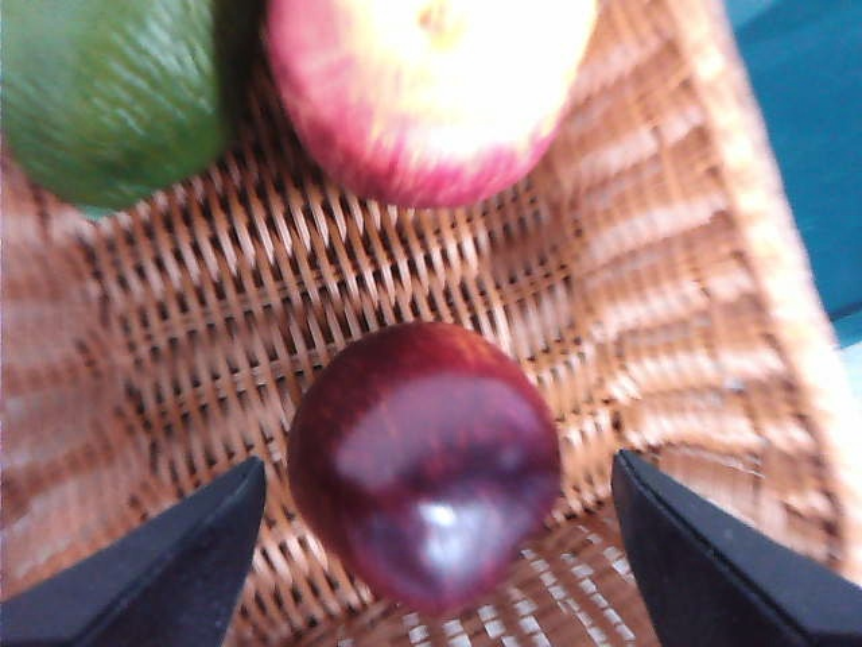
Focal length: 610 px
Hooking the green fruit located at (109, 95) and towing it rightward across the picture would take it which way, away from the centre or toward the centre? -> toward the centre
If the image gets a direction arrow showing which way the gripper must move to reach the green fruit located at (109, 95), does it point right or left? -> left
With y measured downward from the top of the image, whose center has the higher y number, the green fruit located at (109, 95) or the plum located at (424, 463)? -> the plum
